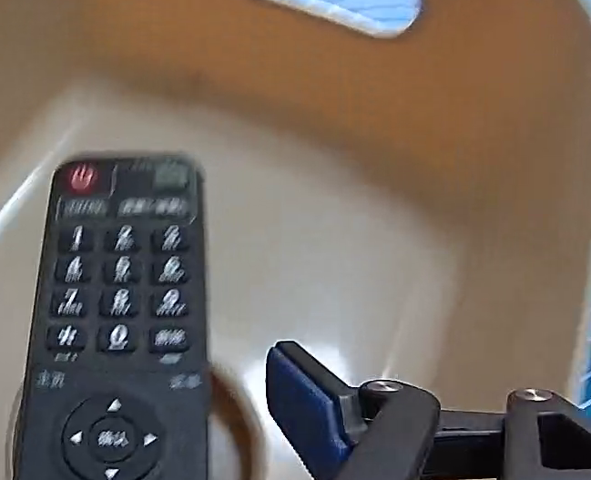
From the camera, how far is the point at (341, 344)? 245 mm or so.
From this vantage point, how far off is the point at (46, 399)? Close to 162 mm.
i need the depth for the point at (589, 439) Roughly 85 mm.
Which is at a greater distance from the camera, the point at (97, 38) or the point at (177, 325)? The point at (97, 38) is further.
distance camera the point at (453, 28) Close to 228 mm.
Estimate the distance from the camera to the point at (351, 313). Estimated at 251 mm.
